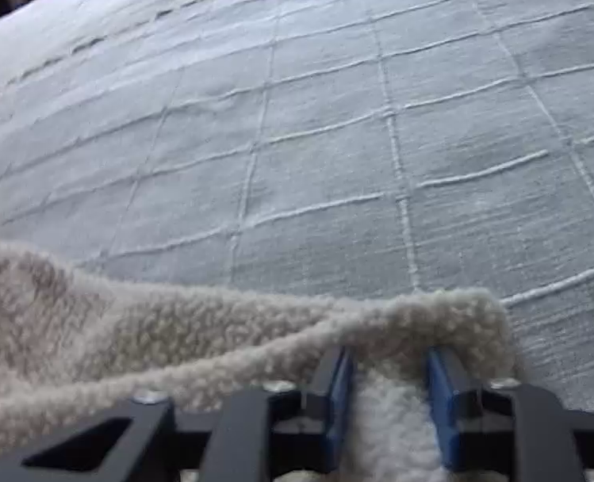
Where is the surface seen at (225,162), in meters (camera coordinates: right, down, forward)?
(-0.038, -0.041, 0.307)

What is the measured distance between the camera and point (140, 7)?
680mm

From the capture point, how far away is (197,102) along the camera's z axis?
378mm

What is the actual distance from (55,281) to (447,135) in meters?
0.184

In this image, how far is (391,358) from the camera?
0.437 ft

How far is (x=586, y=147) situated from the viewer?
8.52 inches

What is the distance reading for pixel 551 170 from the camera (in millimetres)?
215

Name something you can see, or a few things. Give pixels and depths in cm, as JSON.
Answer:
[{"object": "fleece jacket", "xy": [67, 330], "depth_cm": 21.3}]

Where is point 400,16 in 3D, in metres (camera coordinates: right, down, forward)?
(0.069, -0.156, 0.383)

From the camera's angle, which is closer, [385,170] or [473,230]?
[473,230]

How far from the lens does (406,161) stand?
0.253 m

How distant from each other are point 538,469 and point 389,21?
366 mm

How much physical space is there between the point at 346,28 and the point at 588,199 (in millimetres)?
255

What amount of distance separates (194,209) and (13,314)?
102 millimetres

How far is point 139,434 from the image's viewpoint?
0.269ft

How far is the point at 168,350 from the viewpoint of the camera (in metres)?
0.189

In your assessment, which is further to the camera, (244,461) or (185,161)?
(185,161)
